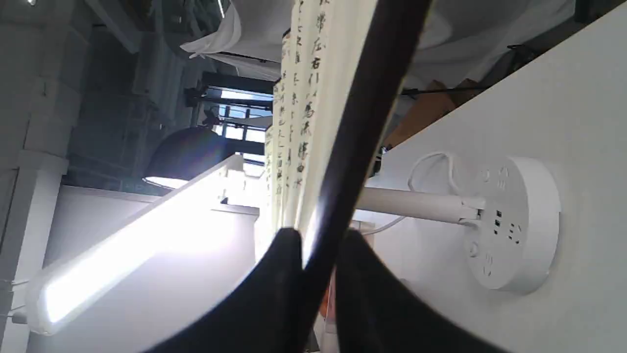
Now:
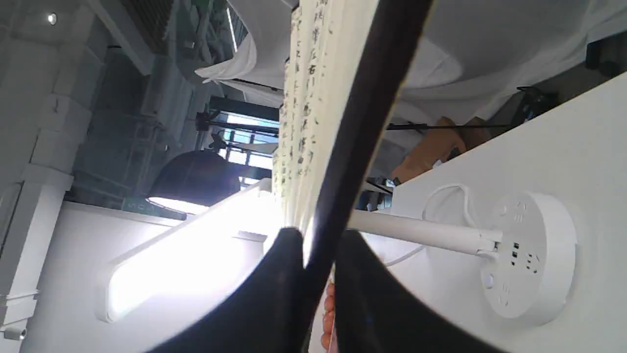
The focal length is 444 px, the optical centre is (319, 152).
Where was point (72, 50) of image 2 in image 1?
[56, 32]
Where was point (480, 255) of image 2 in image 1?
[463, 223]
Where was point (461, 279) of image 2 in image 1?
[448, 248]
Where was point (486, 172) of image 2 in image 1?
[470, 138]
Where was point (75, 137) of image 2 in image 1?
[67, 120]
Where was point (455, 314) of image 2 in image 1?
[444, 283]
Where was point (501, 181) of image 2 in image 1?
[485, 146]
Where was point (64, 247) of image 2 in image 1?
[66, 231]
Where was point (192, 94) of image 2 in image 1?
[183, 71]
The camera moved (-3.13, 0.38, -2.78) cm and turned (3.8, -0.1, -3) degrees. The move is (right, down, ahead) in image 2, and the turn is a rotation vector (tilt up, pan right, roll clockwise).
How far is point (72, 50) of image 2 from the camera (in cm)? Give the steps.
Match in image 1: (56, 32)
Lens distortion: small
Corrected for the turn = (56, 32) rotated by (-3.8, 0.1, 3) degrees = (67, 50)
Disparity in x = 67 − 72 = -5 px, too small to triangulate
Depth ≈ 415.1 cm
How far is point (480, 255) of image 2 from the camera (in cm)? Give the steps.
Match in image 1: (463, 223)
Lens distortion: small
Corrected for the turn = (463, 223) rotated by (-3.8, 0.1, 3) degrees = (461, 261)
Disparity in x = 461 − 480 = -19 px
Pixels from centre = 461 − 319 = 142 px
Depth = (focal length × move right − pixels from centre × move ahead) ÷ disparity = (444 × (-3.13) − 142 × (-2.78)) ÷ (-19) = (-1389.72 − (-394.76)) ÷ (-19) = -994.96 ÷ (-19) = 52.4 cm
